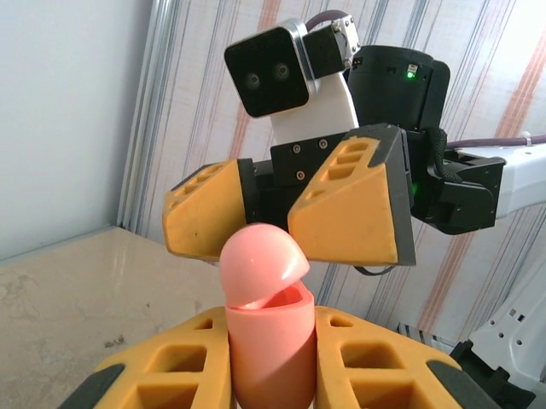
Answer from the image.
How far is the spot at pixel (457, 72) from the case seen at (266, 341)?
Roughly 732 millimetres
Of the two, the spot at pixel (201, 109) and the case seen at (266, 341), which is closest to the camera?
The case seen at (266, 341)
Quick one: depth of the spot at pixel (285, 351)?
Roughly 70 millimetres
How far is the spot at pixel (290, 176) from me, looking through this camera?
Roughly 191 millimetres
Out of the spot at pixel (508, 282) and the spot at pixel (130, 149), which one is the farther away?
The spot at pixel (130, 149)
